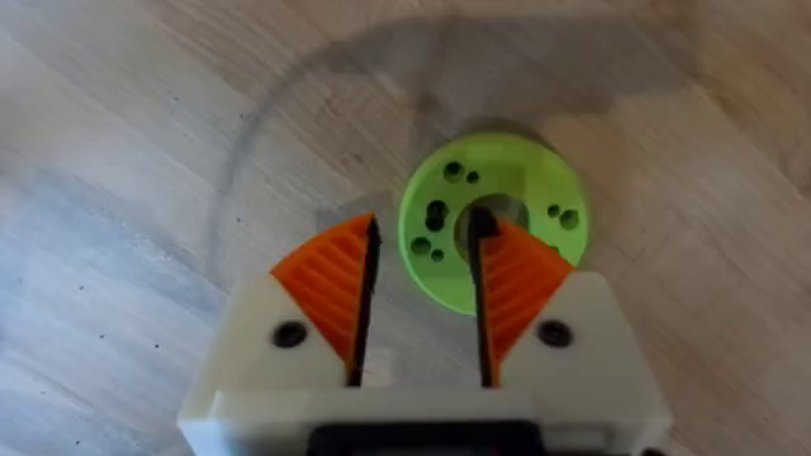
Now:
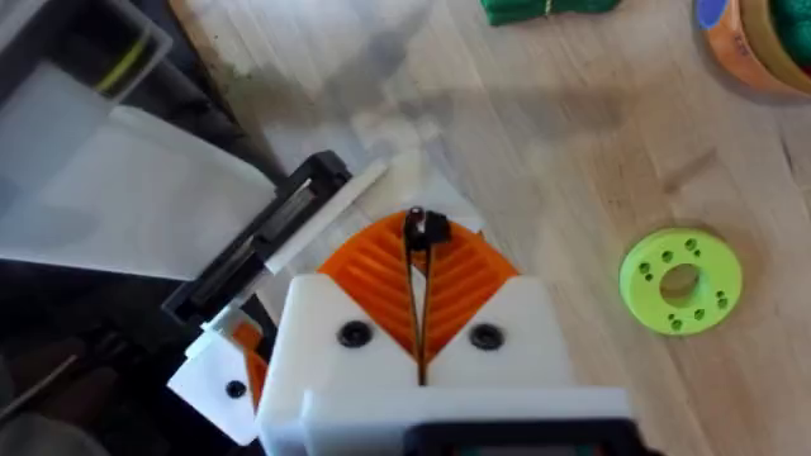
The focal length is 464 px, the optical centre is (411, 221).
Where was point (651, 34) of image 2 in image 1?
out of view
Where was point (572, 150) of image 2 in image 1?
[240, 106]
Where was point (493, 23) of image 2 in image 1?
out of view
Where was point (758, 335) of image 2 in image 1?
[657, 256]
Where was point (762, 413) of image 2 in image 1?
[715, 359]
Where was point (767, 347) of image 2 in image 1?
[679, 268]
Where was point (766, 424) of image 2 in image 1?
[727, 372]
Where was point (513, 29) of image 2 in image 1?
out of view
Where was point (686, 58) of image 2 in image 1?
out of view
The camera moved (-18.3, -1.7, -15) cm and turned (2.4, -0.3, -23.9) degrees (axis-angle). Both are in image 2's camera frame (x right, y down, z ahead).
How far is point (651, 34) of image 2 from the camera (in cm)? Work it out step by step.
Match in image 1: out of view, so can't triangulate
Estimated depth ~ 35.4 cm
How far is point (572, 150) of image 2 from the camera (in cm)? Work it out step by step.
Match in image 1: (240, 106)
Lens distortion: small
With the camera's turn undone = (240, 106) rotated by (-2.4, 0.3, 23.9) degrees = (301, 68)
Shift in x = 301 - 572 = -271 px
Pixels from centre = 301 - 411 = -110 px
Depth = (focal length * move right - pixels from centre * move ahead) / shift = (464 * (-18.3) - (-110) * (-15)) / (-271) = (-8491.2 - 1650) / (-271) = -10141.2 / (-271) = 37.4 cm
